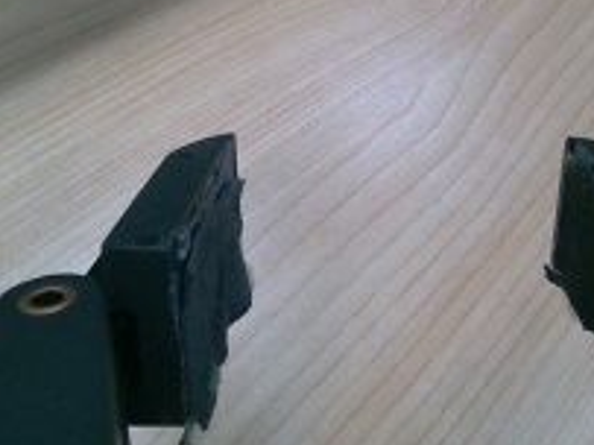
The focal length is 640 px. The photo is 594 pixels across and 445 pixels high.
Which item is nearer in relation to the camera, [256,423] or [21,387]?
[21,387]

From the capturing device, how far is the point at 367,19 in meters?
0.21

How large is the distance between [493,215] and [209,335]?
124 mm

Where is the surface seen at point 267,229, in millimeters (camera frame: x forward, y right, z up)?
(172, -8, -2)

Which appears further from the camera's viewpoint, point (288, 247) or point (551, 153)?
point (551, 153)

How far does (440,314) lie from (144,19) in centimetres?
12.3

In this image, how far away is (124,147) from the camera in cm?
17.4

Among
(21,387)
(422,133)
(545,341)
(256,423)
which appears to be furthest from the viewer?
(422,133)

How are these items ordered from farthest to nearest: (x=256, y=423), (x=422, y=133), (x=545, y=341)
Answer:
(x=422, y=133), (x=545, y=341), (x=256, y=423)

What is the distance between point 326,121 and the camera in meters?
0.19

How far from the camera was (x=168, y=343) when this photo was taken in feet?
0.24

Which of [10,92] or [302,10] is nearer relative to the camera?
[10,92]

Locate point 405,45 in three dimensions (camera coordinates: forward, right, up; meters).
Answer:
(0.207, 0.036, 0.059)

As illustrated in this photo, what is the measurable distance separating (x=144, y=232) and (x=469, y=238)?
126 mm

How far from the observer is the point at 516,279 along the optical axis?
179 mm

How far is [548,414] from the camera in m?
0.17

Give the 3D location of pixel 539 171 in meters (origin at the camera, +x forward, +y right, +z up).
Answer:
(0.197, 0.077, 0.016)

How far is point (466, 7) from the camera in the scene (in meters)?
0.22

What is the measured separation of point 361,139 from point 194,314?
12.0 cm

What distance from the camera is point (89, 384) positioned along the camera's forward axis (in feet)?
0.20

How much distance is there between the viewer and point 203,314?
8.2 cm

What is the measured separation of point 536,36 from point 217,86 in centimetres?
11.8

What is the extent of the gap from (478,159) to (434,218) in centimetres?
2.7
